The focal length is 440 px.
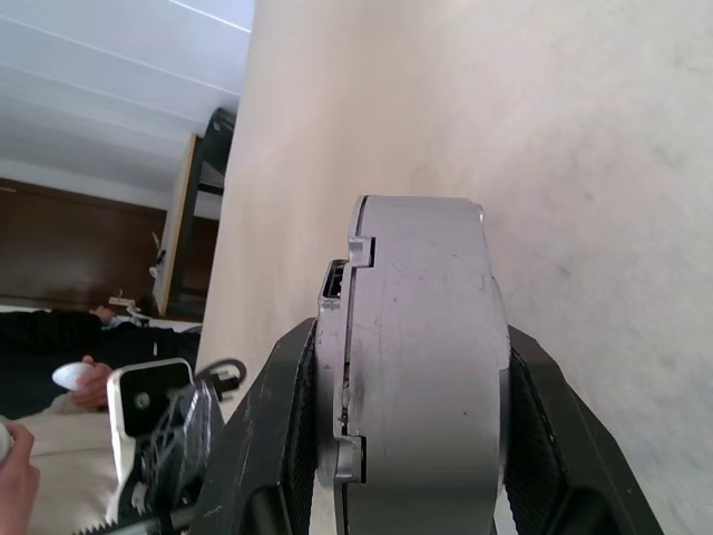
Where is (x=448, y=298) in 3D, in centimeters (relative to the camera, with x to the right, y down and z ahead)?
(1.7, 0.6, 7.8)

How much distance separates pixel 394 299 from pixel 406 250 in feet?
0.044

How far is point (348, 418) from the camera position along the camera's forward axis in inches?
2.80

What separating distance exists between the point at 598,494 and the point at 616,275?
0.081 meters

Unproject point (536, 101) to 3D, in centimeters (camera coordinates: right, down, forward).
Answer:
(6.9, -6.2, 16.3)

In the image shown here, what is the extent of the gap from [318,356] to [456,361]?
24 millimetres

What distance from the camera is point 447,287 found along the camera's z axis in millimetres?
80

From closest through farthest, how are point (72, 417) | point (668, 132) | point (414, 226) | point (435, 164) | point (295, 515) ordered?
point (295, 515), point (414, 226), point (668, 132), point (435, 164), point (72, 417)

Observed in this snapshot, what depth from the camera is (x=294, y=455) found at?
6.3 centimetres

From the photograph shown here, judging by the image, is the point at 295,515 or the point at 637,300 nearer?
the point at 295,515

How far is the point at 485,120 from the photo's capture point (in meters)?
0.188

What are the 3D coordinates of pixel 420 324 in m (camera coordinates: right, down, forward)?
(0.012, 0.010, 0.075)

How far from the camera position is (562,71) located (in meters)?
0.155

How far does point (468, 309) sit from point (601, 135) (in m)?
0.096

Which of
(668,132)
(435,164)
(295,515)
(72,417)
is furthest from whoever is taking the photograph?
(72,417)

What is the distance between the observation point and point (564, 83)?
0.503 feet

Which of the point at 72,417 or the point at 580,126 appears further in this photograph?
the point at 72,417

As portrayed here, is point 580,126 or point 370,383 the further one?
point 580,126

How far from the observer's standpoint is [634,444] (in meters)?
0.111

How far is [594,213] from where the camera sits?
5.23 inches

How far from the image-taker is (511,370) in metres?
0.076

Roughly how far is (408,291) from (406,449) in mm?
27
